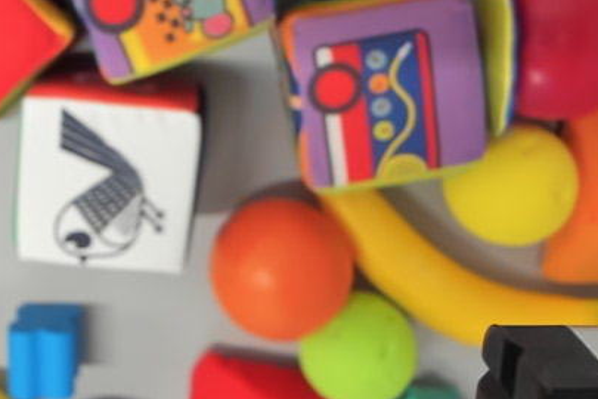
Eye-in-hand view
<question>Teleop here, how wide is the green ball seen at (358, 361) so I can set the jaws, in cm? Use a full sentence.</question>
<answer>The true width of the green ball seen at (358, 361) is 6.0 centimeters.</answer>
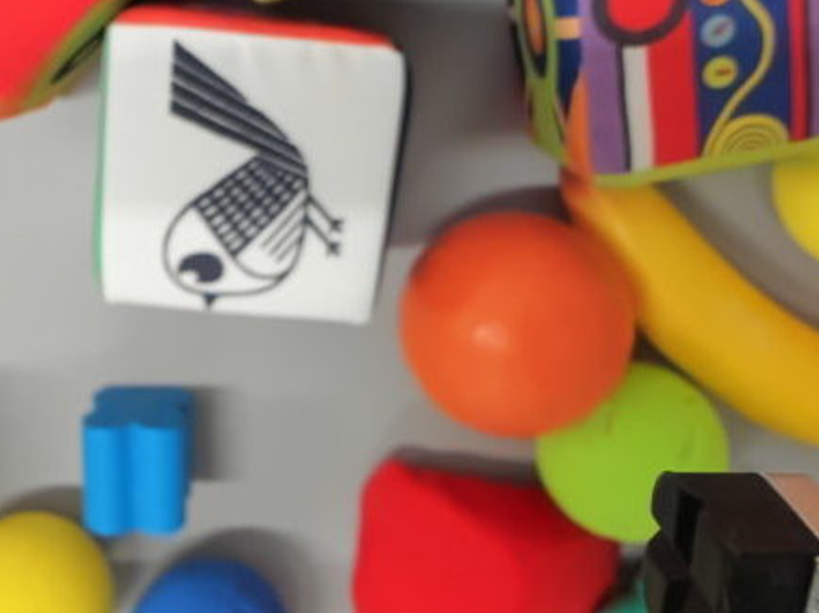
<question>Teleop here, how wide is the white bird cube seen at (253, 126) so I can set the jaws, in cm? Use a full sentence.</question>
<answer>The true width of the white bird cube seen at (253, 126) is 7.8 centimeters.</answer>
